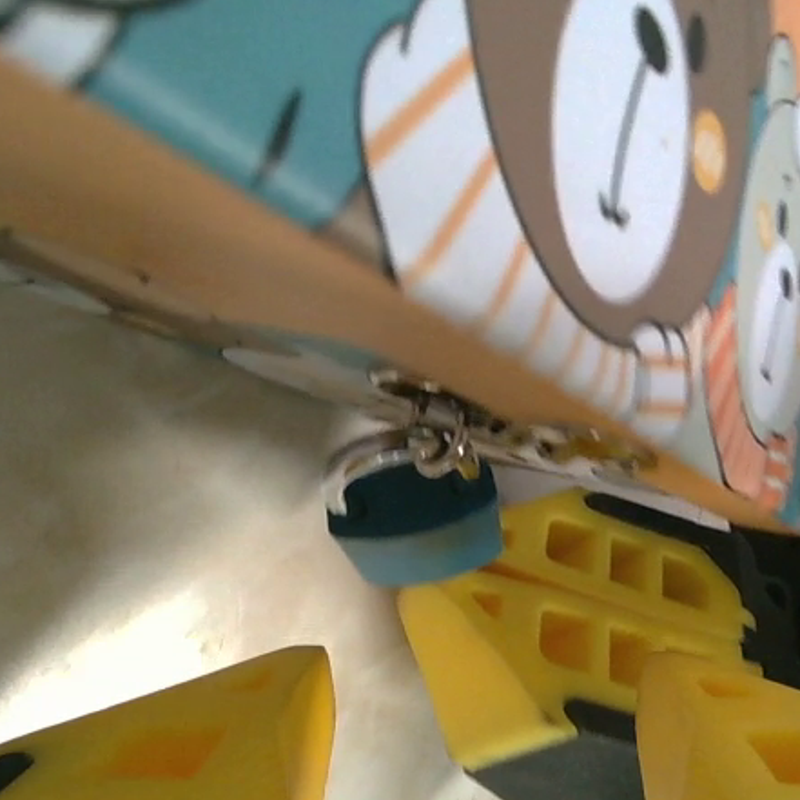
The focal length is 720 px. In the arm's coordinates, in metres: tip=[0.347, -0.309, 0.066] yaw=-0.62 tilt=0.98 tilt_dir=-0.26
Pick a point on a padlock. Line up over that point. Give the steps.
Padlock: at (414, 521)
Where the gripper would land: (255, 600)
Offset right in the picture ≈ 0.004 m
Offset up in the picture ≈ 0.018 m
Picture right, in the arm's axes = (cos(yaw), sin(yaw)) = (cos(-0.62), sin(-0.62)) = (0.814, -0.581)
Picture up, in the arm's axes = (-sin(yaw), cos(yaw)) = (0.581, 0.814)
Move = offset right × picture right + offset up × picture up = 0.004 × (0.814, -0.581) + 0.018 × (0.581, 0.814) = (0.014, 0.012) m
New position = tip + move = (0.347, -0.309) + (0.014, 0.012) = (0.361, -0.297) m
Length of the move = √(0.014² + 0.012²) = 0.018 m
Lined up before moving (within 0.02 m)? 0.018 < 0.02, so yes
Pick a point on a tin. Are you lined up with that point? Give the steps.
Tin: at (637, 167)
Where the gripper would land: (255, 600)
Offset right in the picture ≈ -0.011 m (measured parallel to the ground, though from here the point appears right of the landing spot)
Offset up in the picture ≈ 0.061 m
Picture right, in the arm's axes = (cos(yaw), sin(yaw)) = (cos(-0.62), sin(-0.62)) = (0.814, -0.581)
Picture up, in the arm's axes = (-sin(yaw), cos(yaw)) = (0.581, 0.814)
Move = offset right × picture right + offset up × picture up = -0.011 × (0.814, -0.581) + 0.061 × (0.581, 0.814) = (0.026, 0.056) m
New position = tip + move = (0.347, -0.309) + (0.026, 0.056) = (0.373, -0.253) m
Length of the move = √(0.026² + 0.056²) = 0.062 m
Lined up (within 0.02 m)? 0.062 ≥ 0.02, so no
